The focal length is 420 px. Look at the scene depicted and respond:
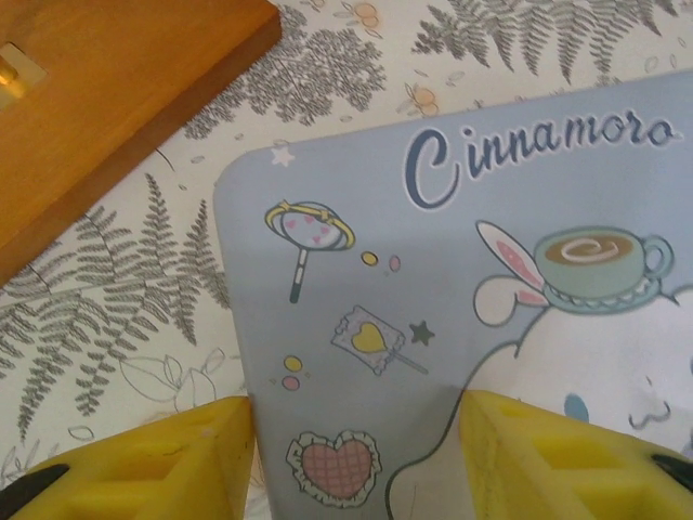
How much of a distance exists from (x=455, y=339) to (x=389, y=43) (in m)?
0.178

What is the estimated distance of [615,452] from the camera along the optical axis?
0.064 m

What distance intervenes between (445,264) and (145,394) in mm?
129

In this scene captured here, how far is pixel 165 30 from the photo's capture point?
0.188 m

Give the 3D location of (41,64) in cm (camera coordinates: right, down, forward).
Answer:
(-13.2, -8.4, 17.9)

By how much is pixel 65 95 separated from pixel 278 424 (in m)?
0.171

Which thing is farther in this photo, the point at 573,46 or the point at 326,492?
the point at 573,46

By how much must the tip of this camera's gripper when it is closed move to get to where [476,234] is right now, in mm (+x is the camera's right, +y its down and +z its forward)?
(27, -40, 2)

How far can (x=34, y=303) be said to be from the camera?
16.7 cm

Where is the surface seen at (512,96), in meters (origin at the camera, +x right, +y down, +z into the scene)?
(0.082, -0.083, 0.212)

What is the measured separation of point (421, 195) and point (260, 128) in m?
0.126

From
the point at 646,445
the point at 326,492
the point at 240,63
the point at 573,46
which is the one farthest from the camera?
the point at 573,46

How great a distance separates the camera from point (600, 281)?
98 mm

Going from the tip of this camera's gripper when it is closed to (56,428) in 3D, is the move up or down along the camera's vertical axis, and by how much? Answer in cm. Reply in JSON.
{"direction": "down", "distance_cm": 2.8}

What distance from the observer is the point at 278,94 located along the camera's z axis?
0.202m

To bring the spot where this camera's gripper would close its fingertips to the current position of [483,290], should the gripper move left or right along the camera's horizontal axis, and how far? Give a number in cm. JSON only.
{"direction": "right", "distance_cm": 2.8}

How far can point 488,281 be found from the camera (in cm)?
9.6

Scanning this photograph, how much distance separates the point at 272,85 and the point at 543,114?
144mm

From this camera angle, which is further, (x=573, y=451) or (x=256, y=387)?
(x=256, y=387)

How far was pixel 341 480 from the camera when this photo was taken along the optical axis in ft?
0.292

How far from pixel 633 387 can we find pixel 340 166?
0.272 feet

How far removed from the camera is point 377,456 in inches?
3.52

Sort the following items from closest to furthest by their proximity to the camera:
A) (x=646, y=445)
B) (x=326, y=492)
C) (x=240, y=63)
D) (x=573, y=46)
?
(x=646, y=445), (x=326, y=492), (x=240, y=63), (x=573, y=46)

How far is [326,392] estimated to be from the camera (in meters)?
0.091

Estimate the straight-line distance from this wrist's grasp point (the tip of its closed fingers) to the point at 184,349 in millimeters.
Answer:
99

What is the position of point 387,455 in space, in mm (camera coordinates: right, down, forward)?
(8, 42, 90)

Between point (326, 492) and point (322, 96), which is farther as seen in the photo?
point (322, 96)
